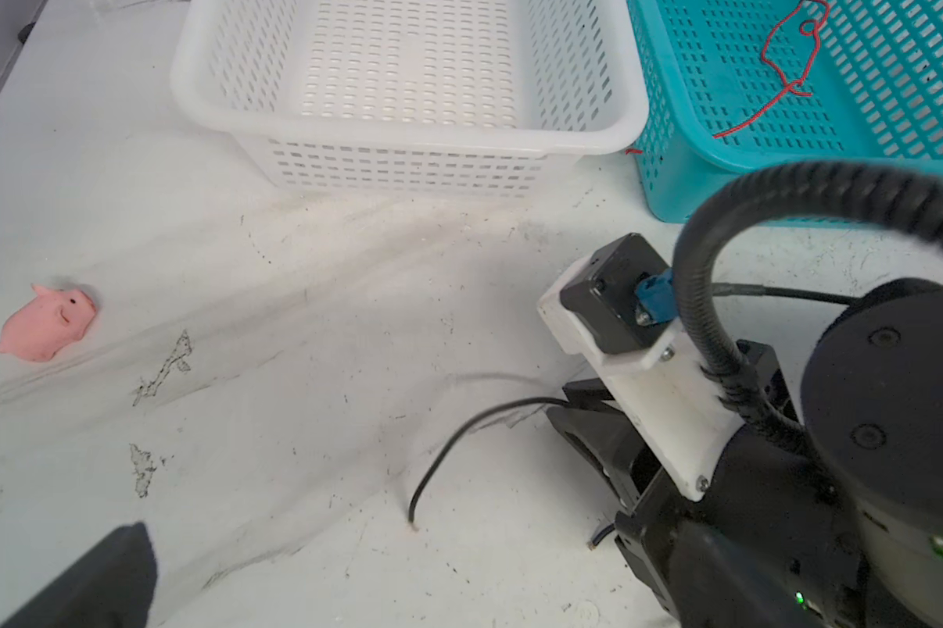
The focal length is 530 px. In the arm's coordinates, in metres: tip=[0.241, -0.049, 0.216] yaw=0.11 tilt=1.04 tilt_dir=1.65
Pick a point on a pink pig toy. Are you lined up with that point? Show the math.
Pink pig toy: at (52, 320)
Going straight down, the gripper lands at: (391, 604)
Gap right in the picture ~ -0.194 m
Gap up in the picture ~ 0.129 m
Picture right, in the arm's axes = (cos(yaw), sin(yaw)) = (cos(0.11), sin(0.11)) = (0.994, 0.110)
Picture up, in the arm's axes = (-sin(yaw), cos(yaw)) = (-0.110, 0.994)
Move = gap right * picture right + gap up * picture up = -0.194 * (0.994, 0.110) + 0.129 * (-0.110, 0.994) = (-0.207, 0.107) m
New position = tip + move = (0.241, -0.049) + (-0.207, 0.107) = (0.034, 0.058) m
Length of the move = sqrt((-0.207)**2 + 0.107**2) = 0.233 m
Lined up (within 0.02 m)? 0.233 >= 0.02, so no
